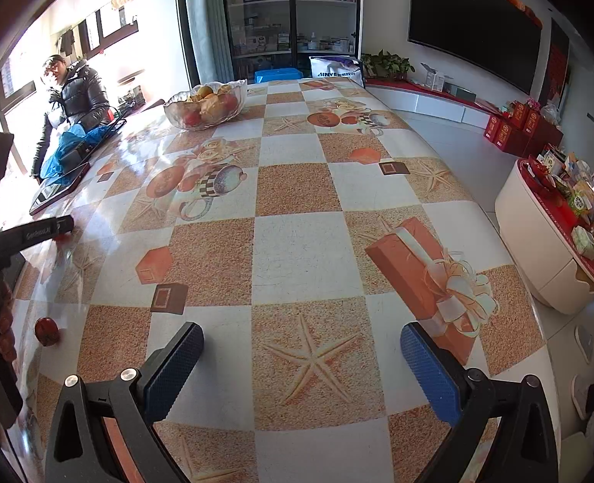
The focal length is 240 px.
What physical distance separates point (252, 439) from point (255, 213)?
5.53 inches

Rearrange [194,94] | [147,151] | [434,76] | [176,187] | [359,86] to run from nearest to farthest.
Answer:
[176,187] → [147,151] → [194,94] → [359,86] → [434,76]

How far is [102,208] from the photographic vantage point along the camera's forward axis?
0.615 ft

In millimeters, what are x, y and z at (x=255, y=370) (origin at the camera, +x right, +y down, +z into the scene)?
(-20, 61, 99)

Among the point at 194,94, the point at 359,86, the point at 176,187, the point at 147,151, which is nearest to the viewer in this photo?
the point at 176,187

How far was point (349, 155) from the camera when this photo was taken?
0.210m

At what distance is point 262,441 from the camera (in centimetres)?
7.7

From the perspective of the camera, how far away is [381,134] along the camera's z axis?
235mm

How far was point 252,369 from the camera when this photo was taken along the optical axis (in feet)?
0.326

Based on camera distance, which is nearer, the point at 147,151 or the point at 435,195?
the point at 435,195

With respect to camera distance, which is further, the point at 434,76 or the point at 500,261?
the point at 434,76

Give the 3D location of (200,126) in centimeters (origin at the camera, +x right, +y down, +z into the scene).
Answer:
(-12.7, -15.2, 26.8)

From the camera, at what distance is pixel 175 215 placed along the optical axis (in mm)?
170

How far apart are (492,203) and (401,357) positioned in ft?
4.660

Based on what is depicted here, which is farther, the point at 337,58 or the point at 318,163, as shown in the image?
the point at 337,58

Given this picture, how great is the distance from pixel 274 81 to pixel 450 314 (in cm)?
53.2

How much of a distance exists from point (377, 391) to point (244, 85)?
1.135 feet

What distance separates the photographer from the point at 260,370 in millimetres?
99

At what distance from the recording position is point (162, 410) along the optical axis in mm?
58

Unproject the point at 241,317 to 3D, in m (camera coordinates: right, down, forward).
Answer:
(-0.029, 0.039, 0.117)

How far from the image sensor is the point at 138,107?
0.873m

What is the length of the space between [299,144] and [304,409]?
0.224 meters

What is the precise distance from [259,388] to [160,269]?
99 mm
